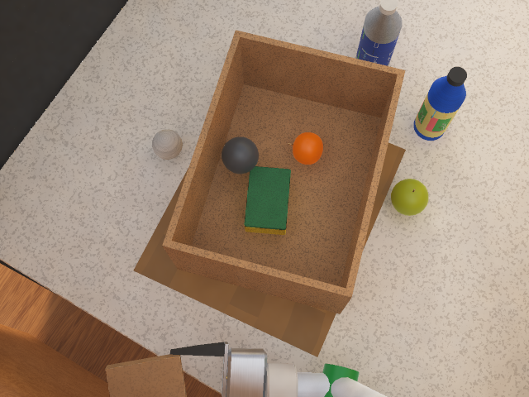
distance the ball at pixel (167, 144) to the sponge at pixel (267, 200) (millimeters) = 212
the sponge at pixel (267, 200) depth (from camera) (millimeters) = 1138
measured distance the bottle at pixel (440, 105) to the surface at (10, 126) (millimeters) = 780
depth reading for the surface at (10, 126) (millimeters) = 1181
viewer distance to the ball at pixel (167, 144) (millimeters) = 1166
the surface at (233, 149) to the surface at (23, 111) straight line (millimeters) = 415
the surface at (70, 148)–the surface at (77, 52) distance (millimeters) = 197
